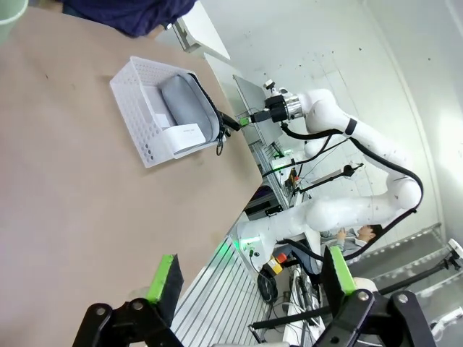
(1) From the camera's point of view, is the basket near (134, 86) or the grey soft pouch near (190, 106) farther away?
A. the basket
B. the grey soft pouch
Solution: B
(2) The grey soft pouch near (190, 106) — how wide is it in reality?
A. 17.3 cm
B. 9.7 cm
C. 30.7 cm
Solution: B
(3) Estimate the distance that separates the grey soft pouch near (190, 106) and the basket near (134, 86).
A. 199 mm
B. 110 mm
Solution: A
